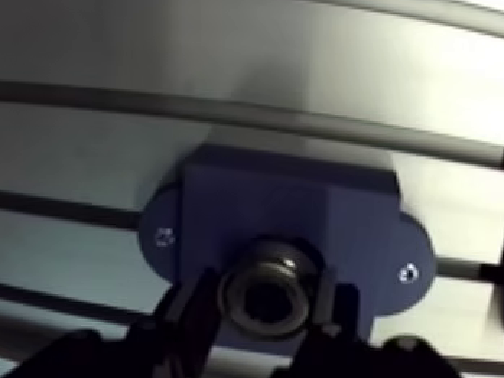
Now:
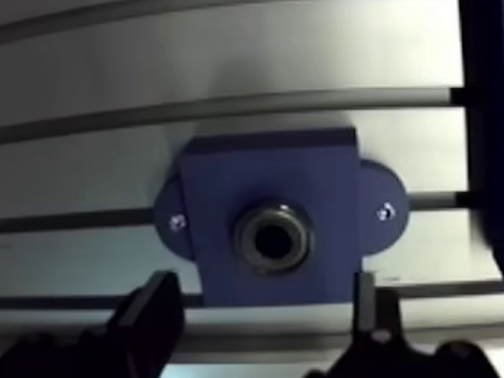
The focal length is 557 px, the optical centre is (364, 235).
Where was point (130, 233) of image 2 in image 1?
[108, 235]
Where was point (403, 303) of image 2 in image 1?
hidden
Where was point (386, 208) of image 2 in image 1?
[408, 269]
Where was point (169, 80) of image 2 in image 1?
[189, 69]
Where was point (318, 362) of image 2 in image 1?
out of view
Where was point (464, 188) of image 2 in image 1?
[495, 261]
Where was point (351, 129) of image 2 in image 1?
[391, 173]
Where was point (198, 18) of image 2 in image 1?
[239, 3]
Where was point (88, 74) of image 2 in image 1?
[95, 41]
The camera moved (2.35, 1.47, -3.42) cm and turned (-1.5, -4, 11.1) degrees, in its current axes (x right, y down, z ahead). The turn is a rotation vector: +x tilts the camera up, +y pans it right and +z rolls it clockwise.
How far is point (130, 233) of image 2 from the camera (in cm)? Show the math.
Same point in image 1: (108, 235)
Lens distortion: too large to triangulate
Estimated depth ≈ 25.9 cm
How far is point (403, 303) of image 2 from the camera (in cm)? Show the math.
Same point in image 1: hidden, so can't triangulate
Estimated depth ≈ 28.5 cm
